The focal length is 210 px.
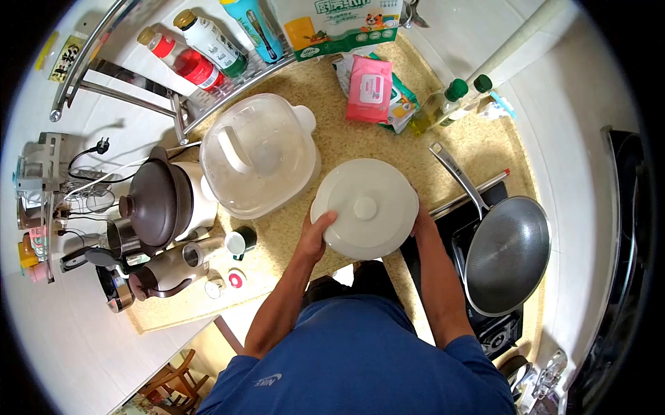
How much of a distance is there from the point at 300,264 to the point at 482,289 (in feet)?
1.797

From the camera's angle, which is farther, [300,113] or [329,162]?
[329,162]

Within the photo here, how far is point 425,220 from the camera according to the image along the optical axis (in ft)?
1.493

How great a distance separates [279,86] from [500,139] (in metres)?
0.731

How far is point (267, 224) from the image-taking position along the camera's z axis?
611mm

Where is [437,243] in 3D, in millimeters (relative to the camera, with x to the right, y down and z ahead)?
(252, 65, 431)

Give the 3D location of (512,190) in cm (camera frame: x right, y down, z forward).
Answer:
(60.3, -7.9, 48.7)

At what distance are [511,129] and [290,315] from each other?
0.830 meters

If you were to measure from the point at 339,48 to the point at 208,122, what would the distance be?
0.473 meters

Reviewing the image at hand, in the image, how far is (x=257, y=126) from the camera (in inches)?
16.84

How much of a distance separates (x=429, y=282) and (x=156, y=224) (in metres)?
0.652

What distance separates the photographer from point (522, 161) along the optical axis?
460 millimetres

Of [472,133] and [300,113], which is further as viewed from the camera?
[472,133]

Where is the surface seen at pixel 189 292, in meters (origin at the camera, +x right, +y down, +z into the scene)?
(-0.542, 0.313, 0.693)

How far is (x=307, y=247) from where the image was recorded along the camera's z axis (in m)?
0.425

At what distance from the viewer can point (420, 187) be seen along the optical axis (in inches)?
21.30

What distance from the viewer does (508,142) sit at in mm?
487

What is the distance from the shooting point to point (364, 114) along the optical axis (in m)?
0.495

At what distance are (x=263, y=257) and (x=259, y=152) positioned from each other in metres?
0.336

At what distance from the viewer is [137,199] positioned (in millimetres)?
374
